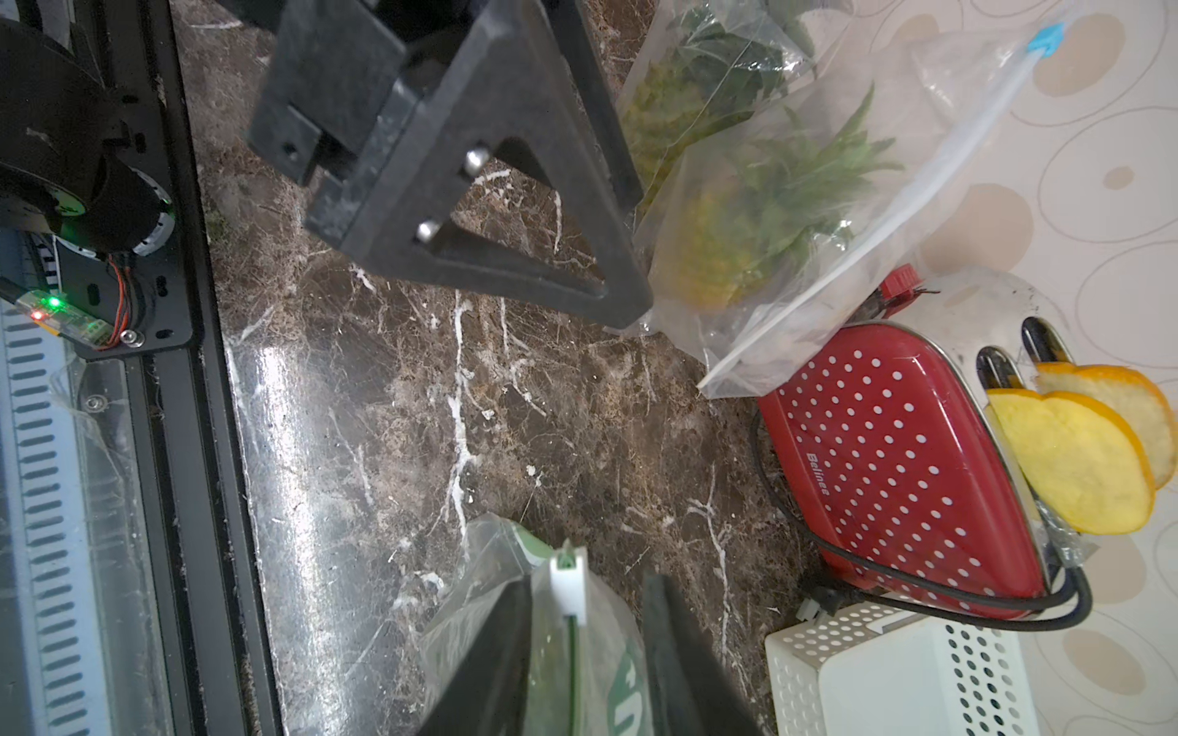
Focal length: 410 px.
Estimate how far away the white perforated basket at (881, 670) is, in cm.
43.1
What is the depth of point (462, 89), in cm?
7.7
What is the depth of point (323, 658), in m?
0.319
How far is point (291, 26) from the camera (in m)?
0.079
